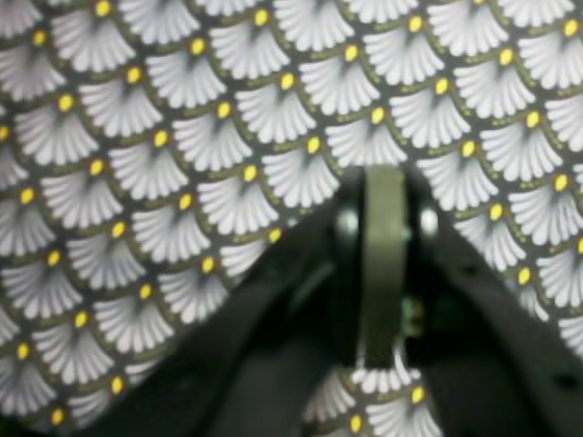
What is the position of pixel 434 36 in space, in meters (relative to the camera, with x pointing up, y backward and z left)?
(0.073, -0.187, -0.057)

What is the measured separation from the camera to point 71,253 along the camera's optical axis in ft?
0.696

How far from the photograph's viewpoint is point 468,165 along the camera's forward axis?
18.4 cm

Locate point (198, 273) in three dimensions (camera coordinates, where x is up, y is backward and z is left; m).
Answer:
(-0.022, -0.204, 0.036)

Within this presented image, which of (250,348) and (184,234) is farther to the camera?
(184,234)

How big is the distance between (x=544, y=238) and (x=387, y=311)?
116 millimetres

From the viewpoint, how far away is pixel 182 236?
0.205 meters

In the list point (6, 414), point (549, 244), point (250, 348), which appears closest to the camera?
point (250, 348)

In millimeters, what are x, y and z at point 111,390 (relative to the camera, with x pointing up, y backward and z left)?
(-70, -209, 71)

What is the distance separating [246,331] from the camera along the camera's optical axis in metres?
0.074

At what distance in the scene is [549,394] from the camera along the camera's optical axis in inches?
2.19

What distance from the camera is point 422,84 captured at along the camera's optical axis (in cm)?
18.8

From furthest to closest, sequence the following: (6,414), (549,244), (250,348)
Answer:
1. (6,414)
2. (549,244)
3. (250,348)

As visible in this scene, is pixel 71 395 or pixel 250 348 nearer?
pixel 250 348

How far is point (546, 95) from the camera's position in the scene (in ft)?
0.587

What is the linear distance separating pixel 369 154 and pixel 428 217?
101mm

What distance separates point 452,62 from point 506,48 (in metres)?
0.022

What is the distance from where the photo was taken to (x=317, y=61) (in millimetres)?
196

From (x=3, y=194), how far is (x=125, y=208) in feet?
0.163

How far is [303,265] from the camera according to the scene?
0.294ft

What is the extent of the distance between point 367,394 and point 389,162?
9.4cm

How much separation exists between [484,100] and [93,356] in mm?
188

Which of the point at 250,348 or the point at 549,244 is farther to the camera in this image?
the point at 549,244
